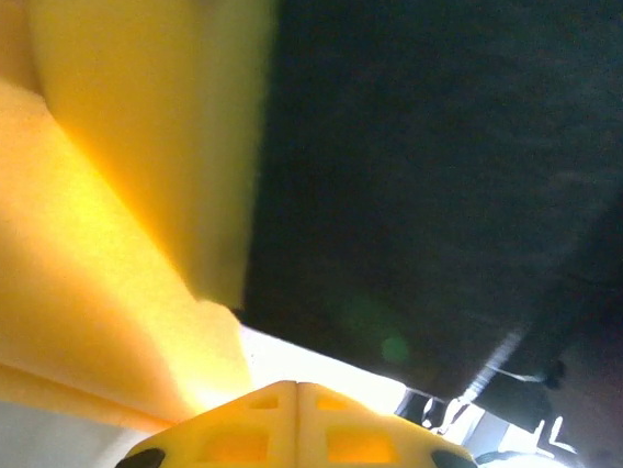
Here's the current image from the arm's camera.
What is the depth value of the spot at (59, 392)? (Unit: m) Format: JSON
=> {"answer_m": 0.07}
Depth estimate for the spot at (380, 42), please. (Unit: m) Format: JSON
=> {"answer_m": 0.03}
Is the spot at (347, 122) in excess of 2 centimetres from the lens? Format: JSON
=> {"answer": true}
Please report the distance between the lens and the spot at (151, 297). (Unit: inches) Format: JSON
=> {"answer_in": 3}
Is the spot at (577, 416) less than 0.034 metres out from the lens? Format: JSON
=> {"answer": false}
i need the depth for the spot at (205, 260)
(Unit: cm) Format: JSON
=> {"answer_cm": 4}
